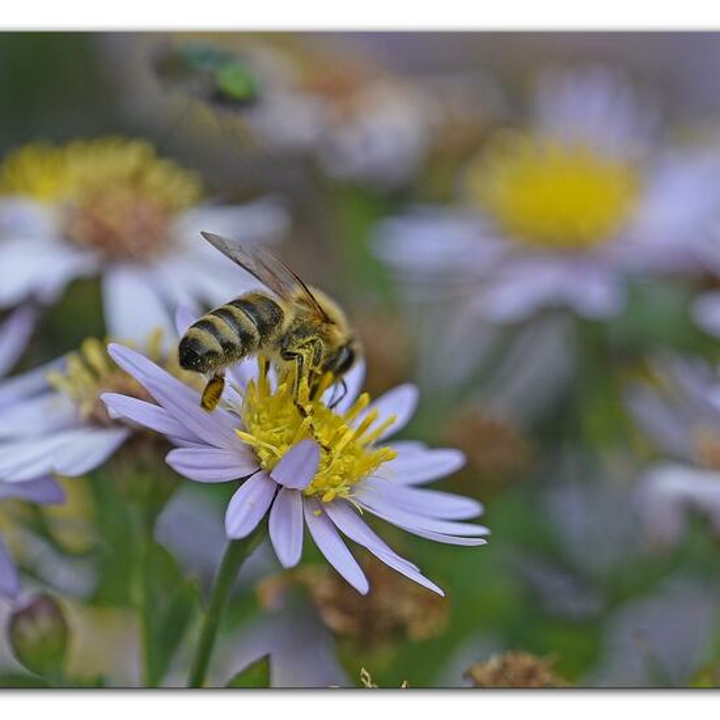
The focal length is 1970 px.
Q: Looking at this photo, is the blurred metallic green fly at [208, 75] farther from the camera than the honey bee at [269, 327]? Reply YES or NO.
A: YES
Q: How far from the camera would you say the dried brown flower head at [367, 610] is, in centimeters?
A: 15.9
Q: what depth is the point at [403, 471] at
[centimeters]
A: 14.9
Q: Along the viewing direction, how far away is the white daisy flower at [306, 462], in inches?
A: 5.3
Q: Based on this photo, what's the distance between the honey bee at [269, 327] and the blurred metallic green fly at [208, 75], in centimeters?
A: 6.1
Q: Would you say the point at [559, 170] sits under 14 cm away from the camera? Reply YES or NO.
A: NO
